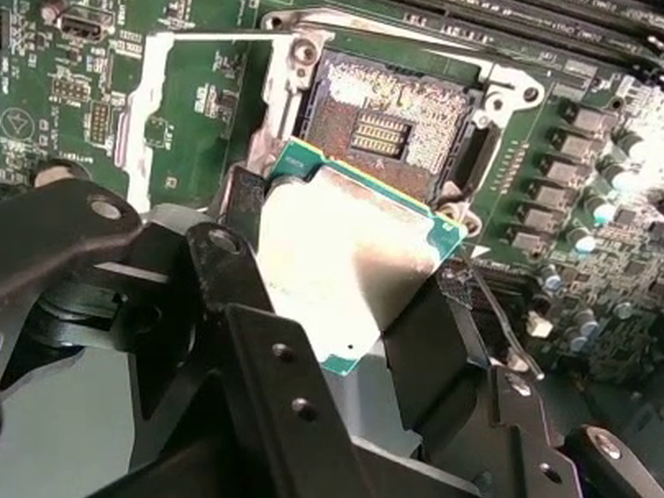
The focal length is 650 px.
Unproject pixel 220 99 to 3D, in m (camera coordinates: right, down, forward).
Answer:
(-0.040, -0.054, 0.236)

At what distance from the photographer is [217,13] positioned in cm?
22.1

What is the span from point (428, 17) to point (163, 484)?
192mm

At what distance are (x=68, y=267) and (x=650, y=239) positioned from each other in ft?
0.809

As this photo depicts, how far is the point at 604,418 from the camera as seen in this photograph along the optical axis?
0.290 m

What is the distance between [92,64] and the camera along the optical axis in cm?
22.8

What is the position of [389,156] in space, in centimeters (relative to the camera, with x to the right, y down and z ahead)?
(2.1, -3.4, 24.7)

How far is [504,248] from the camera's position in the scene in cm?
27.3

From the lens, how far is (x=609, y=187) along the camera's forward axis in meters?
0.259

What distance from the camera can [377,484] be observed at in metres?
0.084

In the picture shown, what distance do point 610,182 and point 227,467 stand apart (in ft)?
0.717

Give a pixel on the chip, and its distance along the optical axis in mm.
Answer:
(353, 251), 139 mm

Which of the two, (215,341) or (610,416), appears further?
(610,416)

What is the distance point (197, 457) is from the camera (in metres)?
0.075

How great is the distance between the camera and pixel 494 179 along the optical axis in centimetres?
25.6

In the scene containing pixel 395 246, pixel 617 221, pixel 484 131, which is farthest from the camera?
pixel 617 221

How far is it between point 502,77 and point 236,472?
0.640 feet

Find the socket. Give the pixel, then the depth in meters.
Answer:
(387,120), 0.240 meters

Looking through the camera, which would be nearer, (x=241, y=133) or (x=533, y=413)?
(x=533, y=413)
